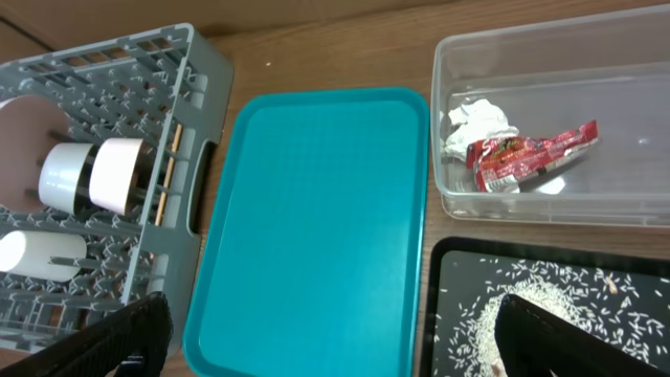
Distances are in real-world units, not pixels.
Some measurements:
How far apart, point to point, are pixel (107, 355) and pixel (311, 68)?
about 53.6 centimetres
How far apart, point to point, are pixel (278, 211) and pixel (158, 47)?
about 36.6 centimetres
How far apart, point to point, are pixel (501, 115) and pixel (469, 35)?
about 10.0 centimetres
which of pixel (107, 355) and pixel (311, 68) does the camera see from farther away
pixel (311, 68)
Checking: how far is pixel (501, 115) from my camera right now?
about 39.7 centimetres
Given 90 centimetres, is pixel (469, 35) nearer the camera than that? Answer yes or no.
yes
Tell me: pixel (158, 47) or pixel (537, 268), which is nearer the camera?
pixel (537, 268)
